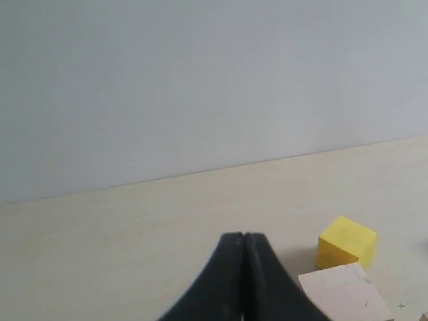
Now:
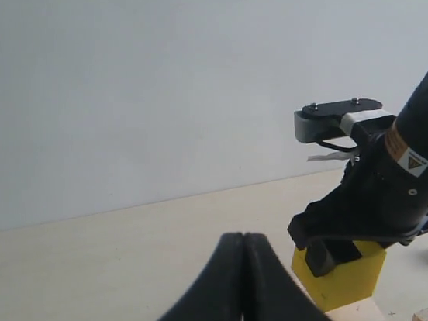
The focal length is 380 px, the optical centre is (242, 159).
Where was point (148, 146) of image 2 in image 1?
[168, 122]
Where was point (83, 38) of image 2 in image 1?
[102, 15]
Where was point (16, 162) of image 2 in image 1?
[41, 137]
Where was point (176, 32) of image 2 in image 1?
[197, 7]
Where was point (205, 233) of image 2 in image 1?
[222, 212]
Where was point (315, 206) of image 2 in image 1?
moved
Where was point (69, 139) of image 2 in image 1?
[91, 115]
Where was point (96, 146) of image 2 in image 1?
[117, 122]
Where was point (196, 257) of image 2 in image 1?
[214, 236]
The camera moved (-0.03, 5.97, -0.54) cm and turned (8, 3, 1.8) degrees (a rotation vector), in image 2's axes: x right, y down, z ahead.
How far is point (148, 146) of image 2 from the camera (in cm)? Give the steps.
Match in image 1: (168, 122)
Lens distortion: small
With the camera's turn undone = (168, 122) rotated by (-8, -3, -1.8) degrees = (147, 178)
Parallax in y = 178 - 146 = 32 px
Pixels from centre = 178 - 159 = 19 px
Depth = (focal length * move down - pixels from centre * move ahead) / parallax = (380 * 5.97 - 19 * (-0.54)) / 32 = (2268.6 - (-10.26)) / 32 = 2278.86 / 32 = 71.2 cm
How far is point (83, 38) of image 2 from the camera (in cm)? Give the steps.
Match in image 1: (102, 15)
Lens distortion: small
With the camera's turn undone = (102, 15) rotated by (-8, -3, -1.8) degrees = (82, 75)
Parallax in y = 75 - 38 = 37 px
Pixels from centre = 75 - 159 = -84 px
Depth = (focal length * move down - pixels from centre * move ahead) / parallax = (380 * 5.97 - (-84) * (-0.54)) / 37 = (2268.6 - 45.36) / 37 = 2223.24 / 37 = 60.1 cm
